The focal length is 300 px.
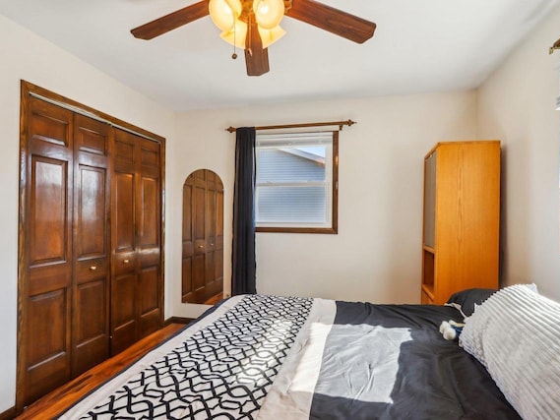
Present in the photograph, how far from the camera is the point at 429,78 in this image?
2.63 meters

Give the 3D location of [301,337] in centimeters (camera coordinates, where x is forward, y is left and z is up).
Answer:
(152, -11, -65)

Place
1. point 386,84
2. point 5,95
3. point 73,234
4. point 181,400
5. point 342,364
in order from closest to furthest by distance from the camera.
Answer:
point 181,400 < point 342,364 < point 5,95 < point 73,234 < point 386,84

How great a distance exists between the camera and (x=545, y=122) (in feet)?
5.83

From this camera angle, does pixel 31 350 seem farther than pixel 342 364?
Yes

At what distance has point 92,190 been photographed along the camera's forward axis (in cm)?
252

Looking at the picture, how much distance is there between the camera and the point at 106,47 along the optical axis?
7.26 feet

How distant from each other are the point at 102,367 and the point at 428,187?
10.5 ft

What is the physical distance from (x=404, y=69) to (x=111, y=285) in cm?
314

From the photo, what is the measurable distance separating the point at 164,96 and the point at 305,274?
2.38 meters

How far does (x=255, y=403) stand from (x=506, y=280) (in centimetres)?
218

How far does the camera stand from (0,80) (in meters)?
1.87

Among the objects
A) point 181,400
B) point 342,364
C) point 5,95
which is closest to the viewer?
point 181,400

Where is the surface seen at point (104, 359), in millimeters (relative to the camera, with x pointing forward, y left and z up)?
(2642, 1530, -1306)

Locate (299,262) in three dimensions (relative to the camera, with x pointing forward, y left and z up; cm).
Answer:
(324, -21, -56)

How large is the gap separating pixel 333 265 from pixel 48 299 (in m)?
2.42

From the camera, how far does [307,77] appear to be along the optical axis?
8.66ft

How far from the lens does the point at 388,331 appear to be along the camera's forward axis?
1534mm

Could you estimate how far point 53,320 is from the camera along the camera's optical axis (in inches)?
86.7

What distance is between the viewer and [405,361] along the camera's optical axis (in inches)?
48.3

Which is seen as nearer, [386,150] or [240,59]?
[240,59]

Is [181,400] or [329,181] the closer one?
[181,400]

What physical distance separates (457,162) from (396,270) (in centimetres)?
123
